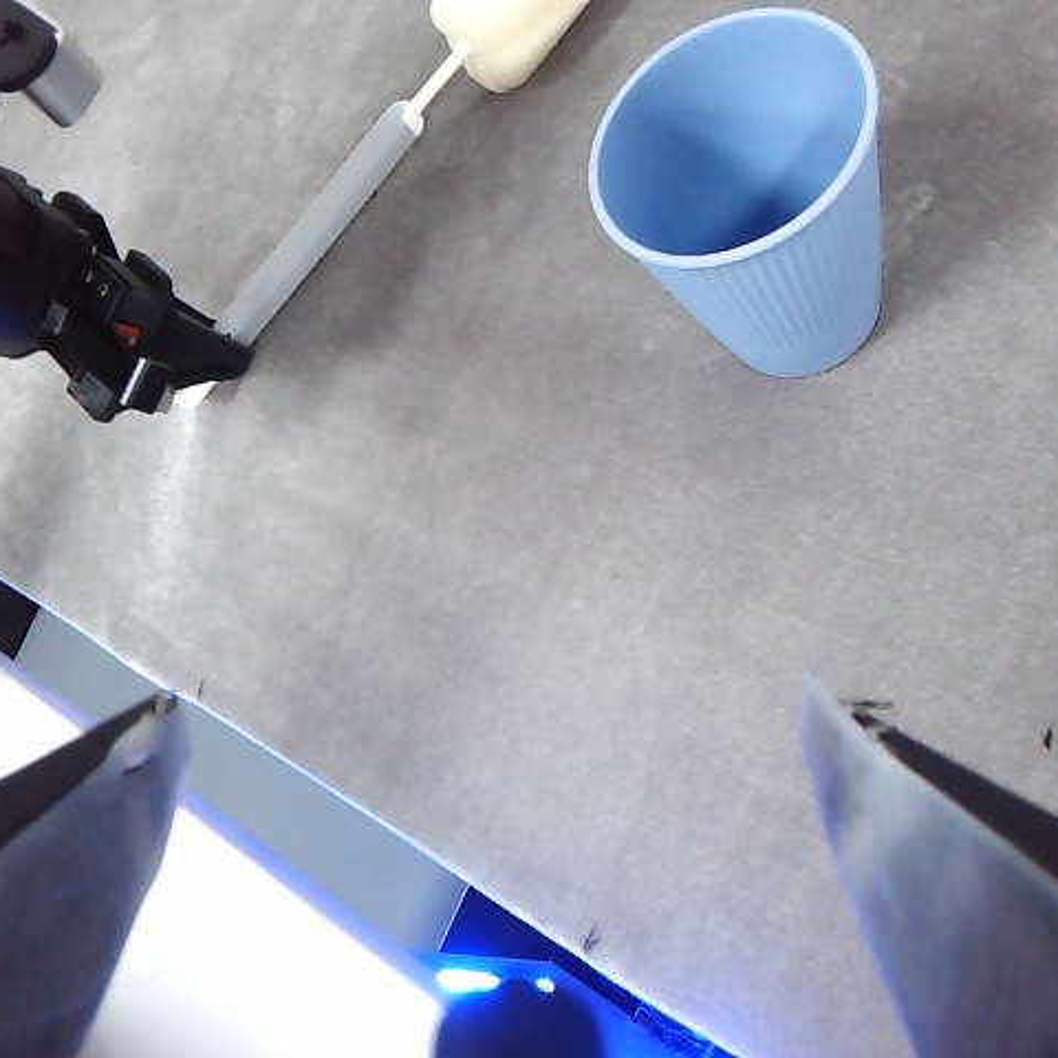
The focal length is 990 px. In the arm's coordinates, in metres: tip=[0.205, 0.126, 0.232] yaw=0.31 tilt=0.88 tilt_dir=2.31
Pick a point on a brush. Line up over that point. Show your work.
Brush: at (320, 221)
Where the gripper would land: (811, 859)
Error right in the image: about -0.203 m
Error up in the image: about 0.313 m
Image right, in the arm's axes = (cos(yaw), sin(yaw)) = (cos(0.31), sin(0.31)) = (0.952, 0.305)
Image up, in the arm's axes = (-sin(yaw), cos(yaw)) = (-0.305, 0.952)
Move = error right * image right + error up * image up = -0.203 * (0.952, 0.305) + 0.313 * (-0.305, 0.952) = (-0.289, 0.236) m
Goal = tip + move = (0.205, 0.126) + (-0.289, 0.236) = (-0.084, 0.362) m
Distance to move = sqrt((-0.289)^2 + 0.236^2) = 0.373 m
Lined up before the move (within 0.02 m)? 0.373 >= 0.02, so no
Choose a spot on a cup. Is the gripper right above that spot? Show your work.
Cup: at (794, 298)
Where the gripper would land: (811, 859)
Error right in the image: about 0.028 m
Error up in the image: about 0.150 m
Image right, in the arm's axes = (cos(yaw), sin(yaw)) = (cos(0.31), sin(0.31)) = (0.952, 0.305)
Image up, in the arm's axes = (-sin(yaw), cos(yaw)) = (-0.305, 0.952)
Move = error right * image right + error up * image up = 0.028 * (0.952, 0.305) + 0.150 * (-0.305, 0.952) = (-0.019, 0.151) m
Goal = tip + move = (0.205, 0.126) + (-0.019, 0.151) = (0.186, 0.277) m
Distance to move = sqrt((-0.019)^2 + 0.151^2) = 0.152 m
Lined up (within 0.02 m)? 0.152 >= 0.02, so no
